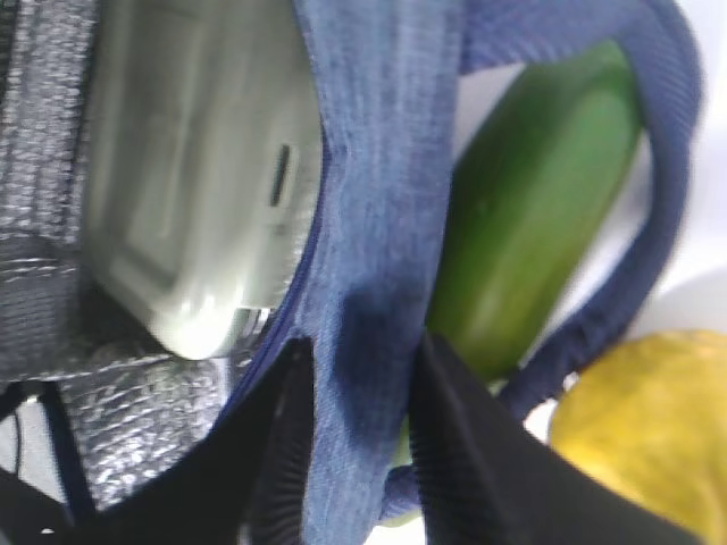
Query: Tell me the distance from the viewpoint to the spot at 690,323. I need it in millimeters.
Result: about 173 millimeters
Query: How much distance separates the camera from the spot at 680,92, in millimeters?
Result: about 157 millimeters
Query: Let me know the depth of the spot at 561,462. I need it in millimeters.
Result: about 73 millimeters
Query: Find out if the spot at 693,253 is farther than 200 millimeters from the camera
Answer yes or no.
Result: no
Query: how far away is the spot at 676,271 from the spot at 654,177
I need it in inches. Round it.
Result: about 1 inch
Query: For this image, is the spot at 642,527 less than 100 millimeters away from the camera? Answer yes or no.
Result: yes
